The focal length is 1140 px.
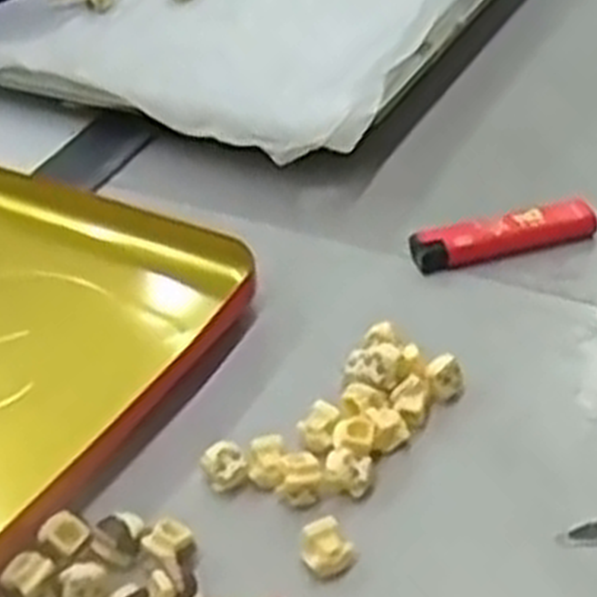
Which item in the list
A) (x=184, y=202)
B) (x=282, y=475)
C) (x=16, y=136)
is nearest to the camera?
(x=282, y=475)

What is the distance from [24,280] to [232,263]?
0.291 feet

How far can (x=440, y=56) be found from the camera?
0.564 meters

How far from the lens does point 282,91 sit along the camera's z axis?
572 mm

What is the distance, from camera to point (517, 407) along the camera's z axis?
0.412 m

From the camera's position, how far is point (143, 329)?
0.446 meters

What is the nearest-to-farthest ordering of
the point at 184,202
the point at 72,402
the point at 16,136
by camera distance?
the point at 72,402, the point at 184,202, the point at 16,136

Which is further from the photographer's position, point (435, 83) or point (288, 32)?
point (288, 32)

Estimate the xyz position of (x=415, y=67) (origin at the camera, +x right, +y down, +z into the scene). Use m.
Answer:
(0.057, -0.112, 0.549)

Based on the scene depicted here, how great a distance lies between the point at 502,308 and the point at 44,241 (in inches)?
7.69

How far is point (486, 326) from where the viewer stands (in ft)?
1.449

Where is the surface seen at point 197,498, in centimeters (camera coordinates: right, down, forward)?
(-3.4, 6.7, 38.4)

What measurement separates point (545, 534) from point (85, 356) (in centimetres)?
18.5

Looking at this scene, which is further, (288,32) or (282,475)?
(288,32)

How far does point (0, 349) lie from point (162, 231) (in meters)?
0.081

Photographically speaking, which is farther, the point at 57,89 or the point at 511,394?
the point at 57,89

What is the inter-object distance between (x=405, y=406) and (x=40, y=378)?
5.51 inches

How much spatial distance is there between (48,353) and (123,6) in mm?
315

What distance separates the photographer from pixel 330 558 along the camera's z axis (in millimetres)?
355

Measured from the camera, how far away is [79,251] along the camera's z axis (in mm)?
480

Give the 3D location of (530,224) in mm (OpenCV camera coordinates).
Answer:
(97, -31, 473)

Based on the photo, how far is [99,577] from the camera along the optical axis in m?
0.352

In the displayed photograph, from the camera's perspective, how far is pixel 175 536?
36.1 centimetres
